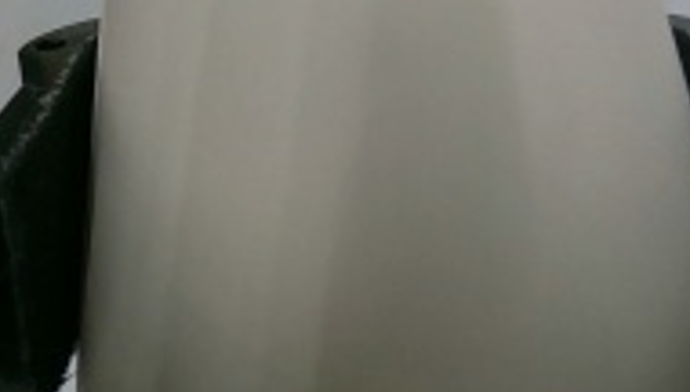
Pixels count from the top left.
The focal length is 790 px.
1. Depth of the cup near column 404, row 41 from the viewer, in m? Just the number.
0.078
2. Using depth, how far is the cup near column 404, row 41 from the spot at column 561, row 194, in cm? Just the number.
2.1
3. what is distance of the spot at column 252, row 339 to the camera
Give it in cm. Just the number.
7.4
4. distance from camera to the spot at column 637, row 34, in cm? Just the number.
8.6
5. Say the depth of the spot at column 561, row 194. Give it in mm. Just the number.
77
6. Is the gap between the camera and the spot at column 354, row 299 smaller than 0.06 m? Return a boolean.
False
